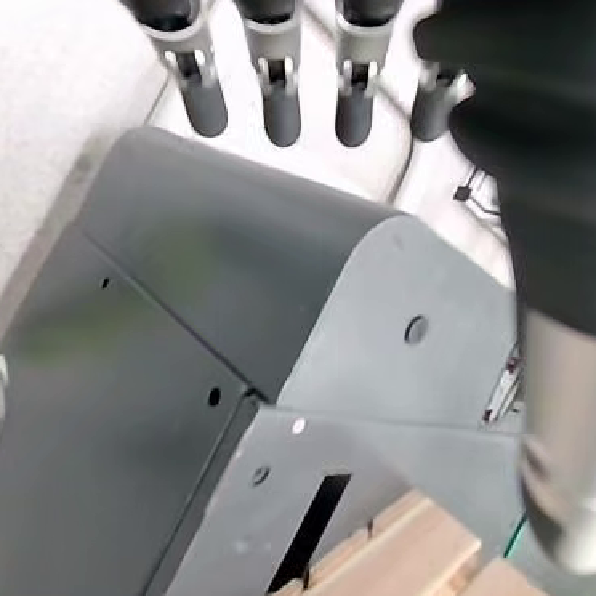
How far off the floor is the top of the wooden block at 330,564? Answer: Around 44.2 centimeters
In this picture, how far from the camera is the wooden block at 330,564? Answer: Around 36.8 centimeters
